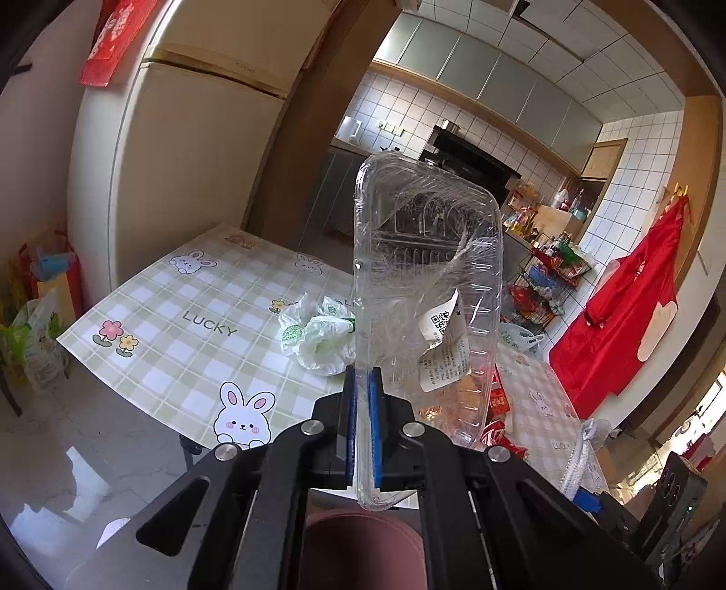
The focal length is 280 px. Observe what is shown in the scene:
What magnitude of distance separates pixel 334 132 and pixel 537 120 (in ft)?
6.597

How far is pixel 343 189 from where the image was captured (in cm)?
190.4

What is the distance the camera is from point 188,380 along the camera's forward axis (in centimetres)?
30.5

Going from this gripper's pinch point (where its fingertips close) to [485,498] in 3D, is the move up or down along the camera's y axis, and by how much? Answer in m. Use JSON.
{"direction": "down", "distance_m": 0.019}

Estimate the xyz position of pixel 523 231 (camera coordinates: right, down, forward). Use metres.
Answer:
(1.371, -0.596, 2.023)

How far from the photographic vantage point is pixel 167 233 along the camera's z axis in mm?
528

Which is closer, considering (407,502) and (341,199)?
(407,502)

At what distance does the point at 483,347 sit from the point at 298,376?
29.7 centimetres

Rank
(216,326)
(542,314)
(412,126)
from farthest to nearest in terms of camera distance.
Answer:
1. (412,126)
2. (542,314)
3. (216,326)

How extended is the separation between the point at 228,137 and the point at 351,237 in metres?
1.826

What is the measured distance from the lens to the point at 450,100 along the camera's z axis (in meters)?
2.036

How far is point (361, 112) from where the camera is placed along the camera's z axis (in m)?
2.344

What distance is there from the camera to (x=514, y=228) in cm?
201.8

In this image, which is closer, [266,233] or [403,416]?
[403,416]

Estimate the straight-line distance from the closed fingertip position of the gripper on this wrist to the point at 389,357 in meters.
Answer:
0.017

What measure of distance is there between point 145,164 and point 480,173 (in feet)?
8.448

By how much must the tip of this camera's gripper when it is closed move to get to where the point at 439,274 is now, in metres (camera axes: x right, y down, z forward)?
(0.042, -0.049, 0.015)

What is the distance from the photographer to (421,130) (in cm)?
230.1

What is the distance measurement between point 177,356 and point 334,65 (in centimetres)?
88.8

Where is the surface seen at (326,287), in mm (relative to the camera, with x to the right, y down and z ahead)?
(-81, -32, 648)

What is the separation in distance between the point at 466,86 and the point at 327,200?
5.340 ft

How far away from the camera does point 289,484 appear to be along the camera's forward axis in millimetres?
56

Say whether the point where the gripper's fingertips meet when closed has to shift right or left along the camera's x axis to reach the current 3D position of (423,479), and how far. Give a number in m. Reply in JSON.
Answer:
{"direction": "right", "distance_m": 0.018}

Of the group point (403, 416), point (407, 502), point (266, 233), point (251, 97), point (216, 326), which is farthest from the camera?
point (266, 233)

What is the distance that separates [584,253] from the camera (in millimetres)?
1402

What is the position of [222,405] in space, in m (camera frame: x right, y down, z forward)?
(-0.174, 0.131, 0.302)

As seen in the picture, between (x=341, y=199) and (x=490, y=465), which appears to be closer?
(x=490, y=465)
